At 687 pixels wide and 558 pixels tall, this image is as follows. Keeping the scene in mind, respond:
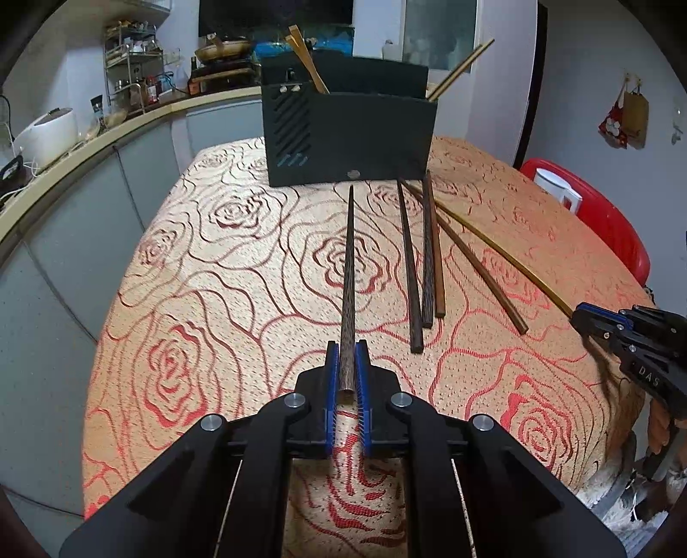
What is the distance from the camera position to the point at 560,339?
0.506 ft

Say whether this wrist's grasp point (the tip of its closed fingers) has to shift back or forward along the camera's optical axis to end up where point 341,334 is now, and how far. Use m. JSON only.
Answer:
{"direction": "forward", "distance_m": 0.024}

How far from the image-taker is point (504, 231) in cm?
25.7

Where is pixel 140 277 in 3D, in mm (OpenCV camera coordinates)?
(-181, -7, 185)

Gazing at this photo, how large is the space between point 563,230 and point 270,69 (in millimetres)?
432

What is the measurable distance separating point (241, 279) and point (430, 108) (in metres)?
0.289

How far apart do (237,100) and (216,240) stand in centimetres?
99.4

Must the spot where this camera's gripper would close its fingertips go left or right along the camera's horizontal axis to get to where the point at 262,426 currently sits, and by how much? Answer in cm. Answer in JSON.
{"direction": "left", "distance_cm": 2.2}

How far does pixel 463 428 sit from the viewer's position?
2.58 inches

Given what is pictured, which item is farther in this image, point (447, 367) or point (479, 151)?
point (479, 151)

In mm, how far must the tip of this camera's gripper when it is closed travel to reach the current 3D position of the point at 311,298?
57

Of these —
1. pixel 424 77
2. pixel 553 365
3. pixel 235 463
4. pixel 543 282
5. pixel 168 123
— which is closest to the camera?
pixel 235 463

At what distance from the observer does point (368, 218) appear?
0.252 meters

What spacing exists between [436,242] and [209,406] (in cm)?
21.2

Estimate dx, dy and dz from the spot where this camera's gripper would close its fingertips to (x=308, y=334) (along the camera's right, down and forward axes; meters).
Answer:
(-0.020, -0.005, 0.027)

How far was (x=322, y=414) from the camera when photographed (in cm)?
7.3

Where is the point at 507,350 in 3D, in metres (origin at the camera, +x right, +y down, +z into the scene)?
(0.111, 0.044, 0.149)

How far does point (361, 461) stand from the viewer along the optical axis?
4.16 inches

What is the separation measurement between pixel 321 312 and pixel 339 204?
0.143 metres

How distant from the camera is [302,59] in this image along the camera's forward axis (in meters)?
0.189

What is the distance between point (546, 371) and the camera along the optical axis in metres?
0.136

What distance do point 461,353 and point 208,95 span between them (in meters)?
1.217

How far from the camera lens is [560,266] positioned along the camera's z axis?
0.722 feet

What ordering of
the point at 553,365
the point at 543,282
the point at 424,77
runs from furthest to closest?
1. the point at 424,77
2. the point at 543,282
3. the point at 553,365

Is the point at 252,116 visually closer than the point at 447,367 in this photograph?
No

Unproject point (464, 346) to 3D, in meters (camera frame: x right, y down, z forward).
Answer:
(0.077, 0.039, 0.153)

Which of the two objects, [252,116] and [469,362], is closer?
[469,362]
